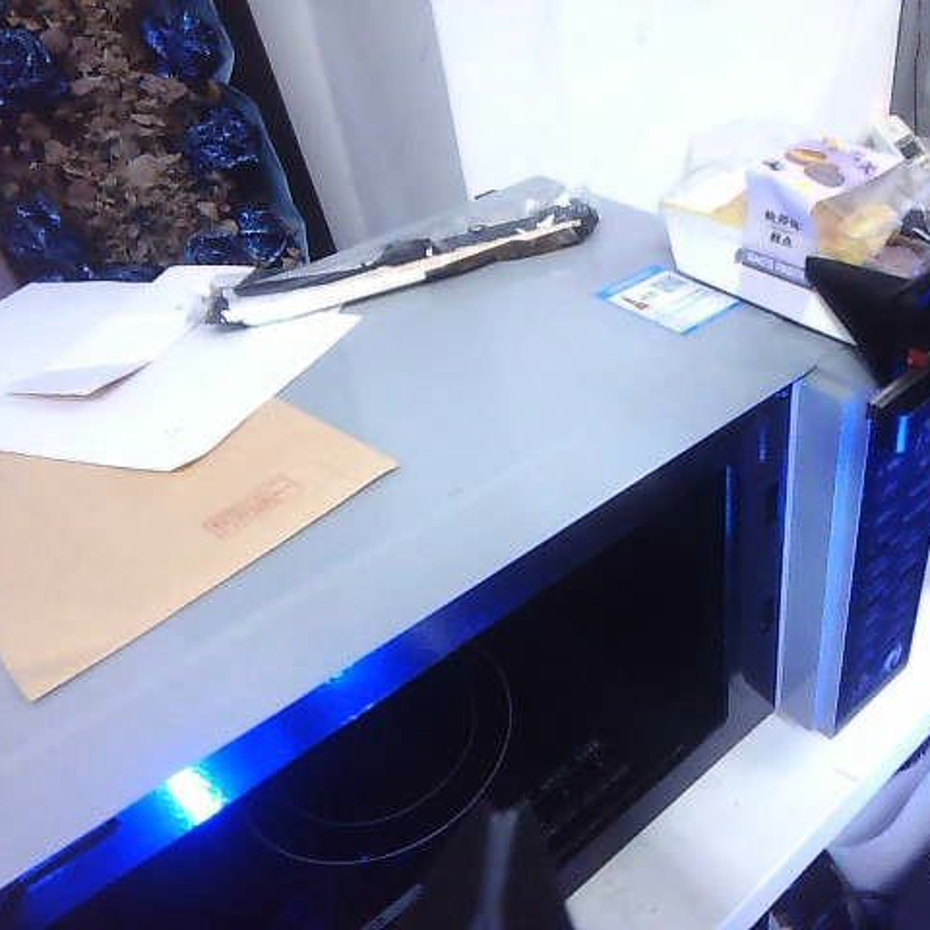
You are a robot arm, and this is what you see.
the flat brown envelope at column 126, row 526 left-right relation to gripper: left
forward gap from the fingertips along the tool axis to the flat brown envelope at column 126, row 526: 8.4 inches
